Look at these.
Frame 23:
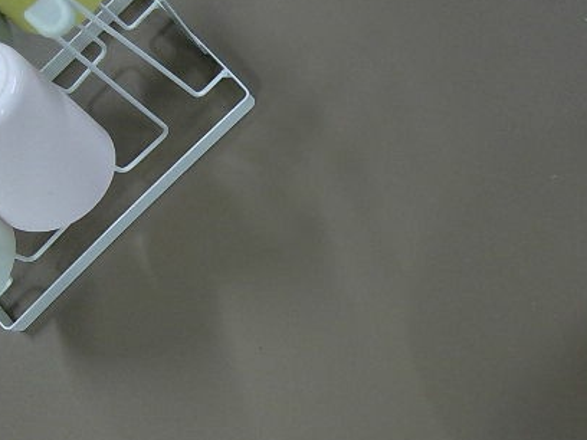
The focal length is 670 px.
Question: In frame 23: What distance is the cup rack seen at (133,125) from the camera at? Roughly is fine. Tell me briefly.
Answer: The camera is 49cm from the cup rack seen at (133,125).

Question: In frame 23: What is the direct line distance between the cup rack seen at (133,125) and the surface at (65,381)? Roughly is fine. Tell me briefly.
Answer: Roughly 18cm.

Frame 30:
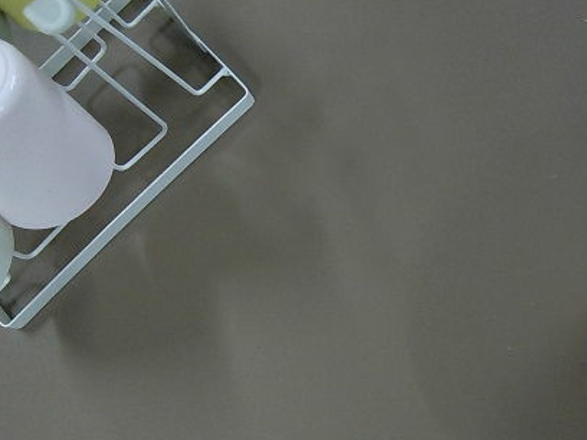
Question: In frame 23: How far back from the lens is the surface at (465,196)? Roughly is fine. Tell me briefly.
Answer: Maybe 42cm.

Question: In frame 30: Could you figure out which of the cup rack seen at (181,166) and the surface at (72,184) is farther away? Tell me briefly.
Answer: Farther: the cup rack seen at (181,166)

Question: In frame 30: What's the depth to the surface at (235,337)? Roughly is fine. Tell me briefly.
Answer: The depth is 43cm.

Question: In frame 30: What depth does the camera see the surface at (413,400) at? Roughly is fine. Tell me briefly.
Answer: It's roughly 39cm from the lens.

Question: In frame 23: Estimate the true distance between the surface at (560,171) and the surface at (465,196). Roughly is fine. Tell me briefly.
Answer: I get 6cm.

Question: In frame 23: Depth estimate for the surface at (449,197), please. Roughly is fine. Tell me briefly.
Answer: 42cm, roughly.

